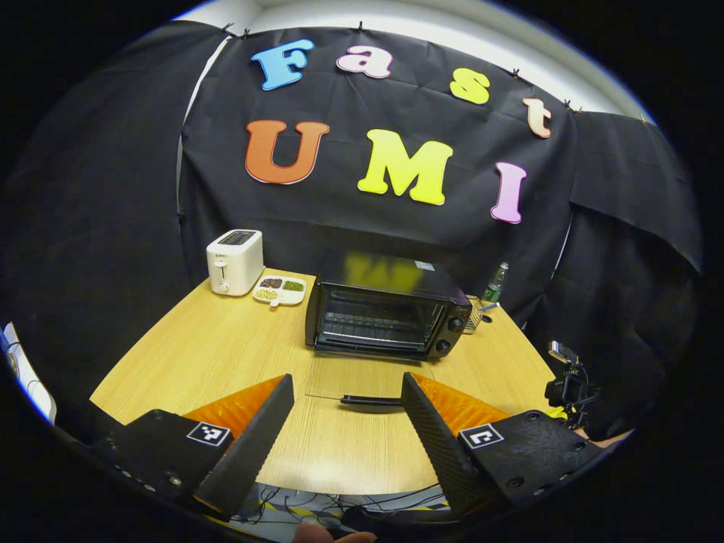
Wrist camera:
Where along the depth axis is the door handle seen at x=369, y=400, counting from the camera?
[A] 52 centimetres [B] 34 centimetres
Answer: [B] 34 centimetres
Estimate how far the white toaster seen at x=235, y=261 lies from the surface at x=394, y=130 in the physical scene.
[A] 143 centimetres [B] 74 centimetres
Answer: [B] 74 centimetres
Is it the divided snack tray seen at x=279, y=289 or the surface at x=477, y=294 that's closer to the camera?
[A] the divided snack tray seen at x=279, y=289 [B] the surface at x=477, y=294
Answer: [A] the divided snack tray seen at x=279, y=289
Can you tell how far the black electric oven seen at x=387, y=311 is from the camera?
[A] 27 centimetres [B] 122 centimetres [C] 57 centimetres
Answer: [C] 57 centimetres
